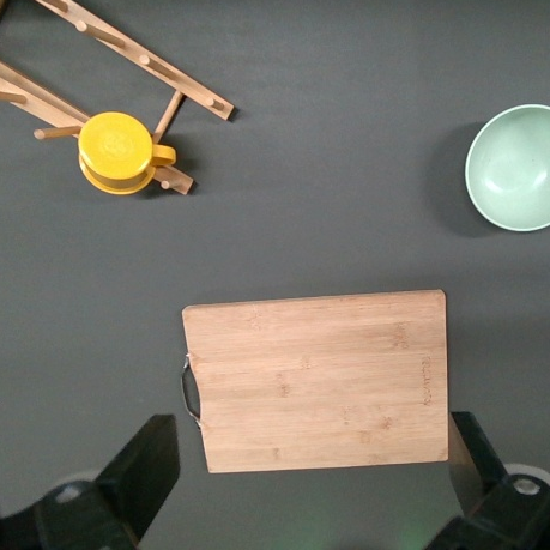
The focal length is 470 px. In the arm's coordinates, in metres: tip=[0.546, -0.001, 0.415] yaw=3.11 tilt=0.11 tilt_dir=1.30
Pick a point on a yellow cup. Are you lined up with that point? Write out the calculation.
Yellow cup: at (120, 157)
Going straight down, the gripper lands at: (344, 250)
Offset right in the image ≈ -0.214 m
Offset up in the image ≈ 0.114 m
Image right, in the arm's axes = (cos(yaw), sin(yaw)) = (cos(3.11), sin(3.11)) = (-1.000, 0.032)
Image up, in the arm's axes = (-sin(yaw), cos(yaw)) = (-0.032, -1.000)
Move = offset right · image right + offset up · image up = -0.214 · (-1.000, 0.032) + 0.114 · (-0.032, -1.000) = (0.210, -0.121) m
New position = tip + move = (0.546, -0.001) + (0.210, -0.121) = (0.756, -0.122) m
Length of the move = √(0.210² + (-0.121)²) = 0.242 m
Lined up (within 0.02 m)? 0.242 ≥ 0.02, so no
